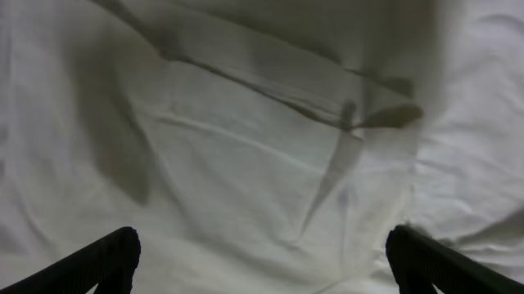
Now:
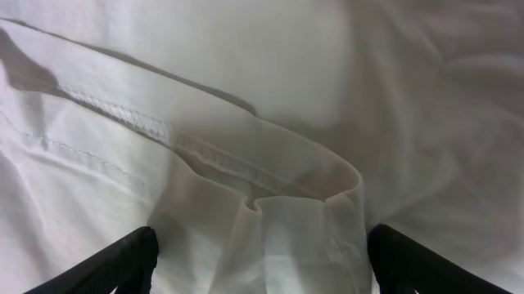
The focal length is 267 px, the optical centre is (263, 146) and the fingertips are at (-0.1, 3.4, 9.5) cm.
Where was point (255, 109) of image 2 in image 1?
[341, 59]
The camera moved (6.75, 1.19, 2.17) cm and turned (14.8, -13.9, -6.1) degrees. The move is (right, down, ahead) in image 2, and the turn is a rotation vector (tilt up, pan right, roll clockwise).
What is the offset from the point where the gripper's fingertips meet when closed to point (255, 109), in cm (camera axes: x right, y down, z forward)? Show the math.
In image 1: (341, 59)
Lens distortion: small
With the camera's turn undone = (341, 59) rotated by (-14.8, 13.9, 6.1) degrees = (419, 138)
Disparity in x = 419 - 255 = 164 px
Pixels from centre = 419 - 263 = 156 px
Depth = (focal length * move right - pixels from centre * move ahead) / disparity = (267 * 6.75 - 156 * 2.17) / 164 = (1802.25 - 338.52) / 164 = 1463.73 / 164 = 8.9 cm
Right of the camera = (x - centre x) * depth / focal length = (255 - 263) * 8.9 / 267 = -0.3 cm
Down from the camera = (y - centre y) * depth / focal length = (109 - 146) * 8.9 / 267 = -1.2 cm
Offset = (right, down, depth) - fingertips = (-0.3, -1.2, 8.9) - (-0.1, 3.4, 9.5) = (-0.2, -4.6, -0.6) cm
Would the fingertips close on that exact spot? no
